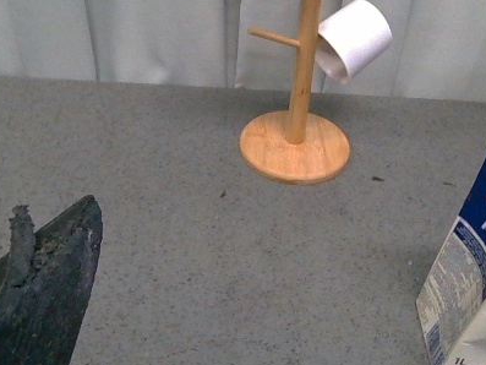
width check, the white mug near (356,34) vs 40 millimetres: is it wider
Yes or no?
Yes

